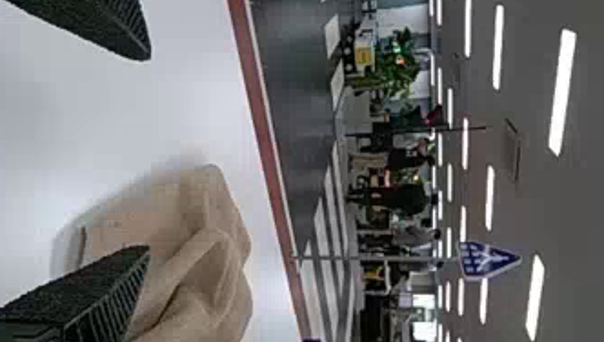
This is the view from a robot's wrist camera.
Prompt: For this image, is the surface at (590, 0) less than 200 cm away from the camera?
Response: No.

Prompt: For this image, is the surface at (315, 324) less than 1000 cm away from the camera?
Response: Yes.

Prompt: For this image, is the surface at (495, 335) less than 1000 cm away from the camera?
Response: Yes.

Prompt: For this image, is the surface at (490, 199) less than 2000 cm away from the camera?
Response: Yes.

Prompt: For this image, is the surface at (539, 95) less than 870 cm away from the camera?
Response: Yes.

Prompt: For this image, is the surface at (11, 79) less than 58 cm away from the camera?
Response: Yes.

